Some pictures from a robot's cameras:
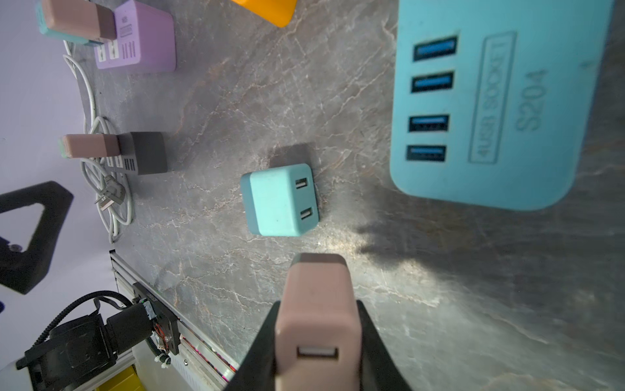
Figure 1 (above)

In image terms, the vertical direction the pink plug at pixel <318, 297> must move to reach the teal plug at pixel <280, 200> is up.
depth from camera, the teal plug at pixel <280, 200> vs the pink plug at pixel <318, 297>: farther
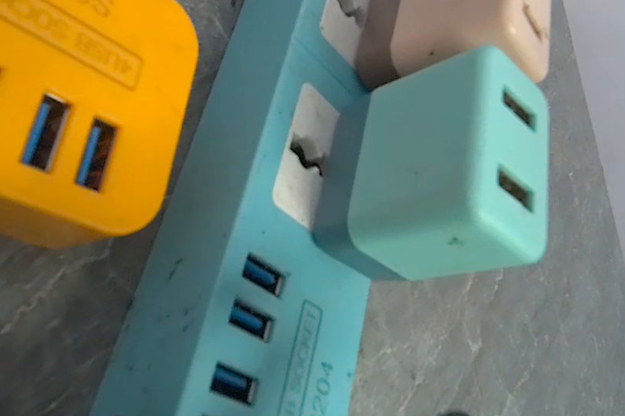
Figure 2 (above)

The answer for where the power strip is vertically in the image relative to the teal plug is down.
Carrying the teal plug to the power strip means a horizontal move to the left in the frame.
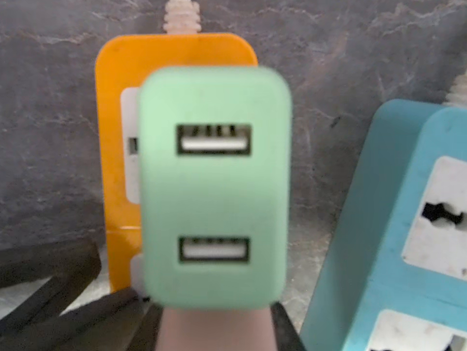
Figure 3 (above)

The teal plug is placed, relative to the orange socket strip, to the right in this shot.
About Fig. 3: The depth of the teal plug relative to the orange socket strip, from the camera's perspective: closer.
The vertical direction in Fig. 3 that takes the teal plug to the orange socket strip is up.
